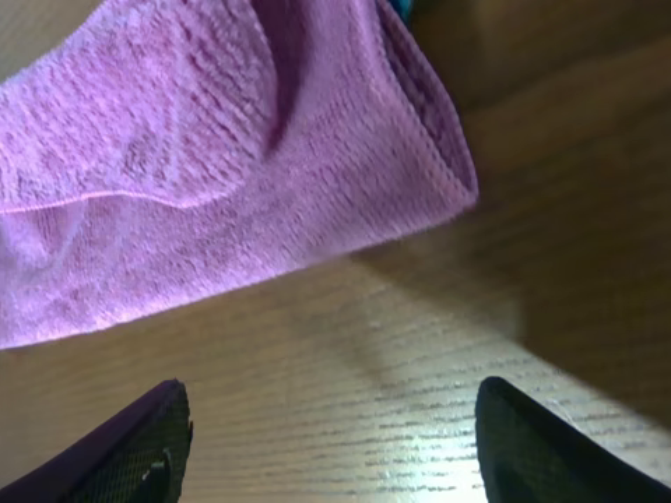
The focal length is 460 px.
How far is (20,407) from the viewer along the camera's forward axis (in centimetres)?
24.0

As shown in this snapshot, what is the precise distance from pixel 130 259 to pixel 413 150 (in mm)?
110

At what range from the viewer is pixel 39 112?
15.9cm

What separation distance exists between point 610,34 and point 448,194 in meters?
0.047

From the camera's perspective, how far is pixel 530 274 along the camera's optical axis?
0.354ft

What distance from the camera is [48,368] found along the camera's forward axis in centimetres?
22.1

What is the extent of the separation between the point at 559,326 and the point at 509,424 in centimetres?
3.9

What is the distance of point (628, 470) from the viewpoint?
0.062 metres

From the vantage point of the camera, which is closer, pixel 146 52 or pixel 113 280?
pixel 146 52

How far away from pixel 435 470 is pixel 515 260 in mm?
61

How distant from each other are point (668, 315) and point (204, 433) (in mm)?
149

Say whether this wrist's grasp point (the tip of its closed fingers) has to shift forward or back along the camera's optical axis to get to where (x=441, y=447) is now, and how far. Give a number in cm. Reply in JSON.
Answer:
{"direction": "forward", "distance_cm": 2.7}

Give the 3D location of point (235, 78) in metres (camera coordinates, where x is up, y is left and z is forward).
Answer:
(0.047, 0.027, 0.123)

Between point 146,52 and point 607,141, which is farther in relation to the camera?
point 146,52

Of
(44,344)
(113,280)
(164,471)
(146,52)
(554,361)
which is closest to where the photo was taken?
(164,471)

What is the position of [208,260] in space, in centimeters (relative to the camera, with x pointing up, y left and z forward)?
(-0.3, 4.1, 14.6)

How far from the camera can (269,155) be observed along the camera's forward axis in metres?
0.130

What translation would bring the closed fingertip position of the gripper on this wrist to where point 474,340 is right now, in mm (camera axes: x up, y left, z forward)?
(12, -37, 21)

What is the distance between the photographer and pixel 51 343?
0.218m

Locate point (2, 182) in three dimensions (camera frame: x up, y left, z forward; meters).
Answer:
(0.029, 0.139, 0.184)

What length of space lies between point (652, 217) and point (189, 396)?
0.156 meters

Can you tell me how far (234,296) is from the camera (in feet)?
0.510

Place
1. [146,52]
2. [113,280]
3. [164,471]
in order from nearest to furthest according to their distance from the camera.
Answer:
[164,471]
[146,52]
[113,280]

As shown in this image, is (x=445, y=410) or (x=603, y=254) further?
(x=445, y=410)

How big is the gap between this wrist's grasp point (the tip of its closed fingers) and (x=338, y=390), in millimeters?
43

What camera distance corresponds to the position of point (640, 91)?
0.094 metres

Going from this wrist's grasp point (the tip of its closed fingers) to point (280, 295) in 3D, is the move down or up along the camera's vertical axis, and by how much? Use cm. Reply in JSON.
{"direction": "up", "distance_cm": 2.0}
